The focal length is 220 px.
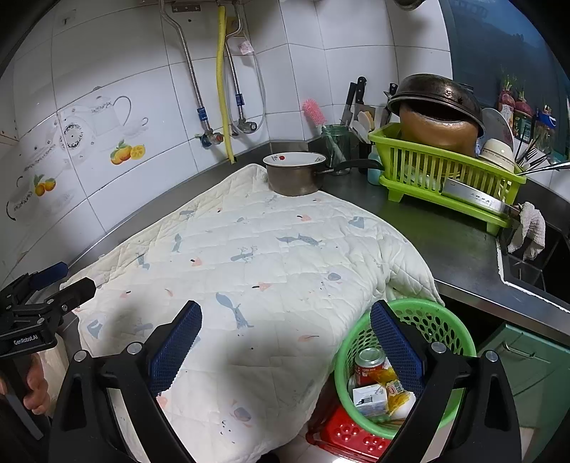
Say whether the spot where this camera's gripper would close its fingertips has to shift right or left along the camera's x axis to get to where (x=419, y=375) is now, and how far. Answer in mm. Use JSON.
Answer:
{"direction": "right", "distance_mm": 48}

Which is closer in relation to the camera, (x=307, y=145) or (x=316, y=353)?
(x=316, y=353)

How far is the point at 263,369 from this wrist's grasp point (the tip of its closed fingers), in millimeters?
188

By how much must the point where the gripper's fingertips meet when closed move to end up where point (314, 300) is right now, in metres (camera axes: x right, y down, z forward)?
(0.046, 0.055, 0.205)

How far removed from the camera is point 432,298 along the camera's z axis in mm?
343

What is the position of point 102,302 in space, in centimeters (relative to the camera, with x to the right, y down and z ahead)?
(-43.8, 14.5, 37.6)

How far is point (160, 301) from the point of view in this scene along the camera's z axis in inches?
14.83

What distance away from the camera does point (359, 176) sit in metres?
0.68

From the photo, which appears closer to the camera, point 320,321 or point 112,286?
point 320,321

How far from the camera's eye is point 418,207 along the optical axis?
0.50 m

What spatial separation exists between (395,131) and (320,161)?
270 millimetres

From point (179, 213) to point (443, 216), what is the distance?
2.338 ft

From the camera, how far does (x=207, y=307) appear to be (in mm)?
353

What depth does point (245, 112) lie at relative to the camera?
25.02 inches

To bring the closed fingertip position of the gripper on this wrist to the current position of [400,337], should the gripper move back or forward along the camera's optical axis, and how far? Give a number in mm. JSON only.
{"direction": "back", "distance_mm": 53}

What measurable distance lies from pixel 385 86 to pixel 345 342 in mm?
794

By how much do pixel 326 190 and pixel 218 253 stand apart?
1.190 feet

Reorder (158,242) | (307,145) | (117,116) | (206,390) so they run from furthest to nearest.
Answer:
(307,145) > (158,242) > (117,116) > (206,390)

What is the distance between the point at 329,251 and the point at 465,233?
0.35 m

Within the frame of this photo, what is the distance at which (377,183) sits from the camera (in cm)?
61.4

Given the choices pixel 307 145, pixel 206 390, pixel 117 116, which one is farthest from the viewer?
pixel 307 145

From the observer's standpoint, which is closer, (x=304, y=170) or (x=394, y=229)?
(x=394, y=229)

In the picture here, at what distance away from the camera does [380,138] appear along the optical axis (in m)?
0.44

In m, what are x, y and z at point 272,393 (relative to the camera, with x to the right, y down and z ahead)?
(-0.015, 0.193, 0.231)

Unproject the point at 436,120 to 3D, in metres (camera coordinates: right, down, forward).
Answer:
(0.324, -0.258, 0.328)

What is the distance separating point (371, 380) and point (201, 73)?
34.72 inches

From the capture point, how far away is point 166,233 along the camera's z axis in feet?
1.77
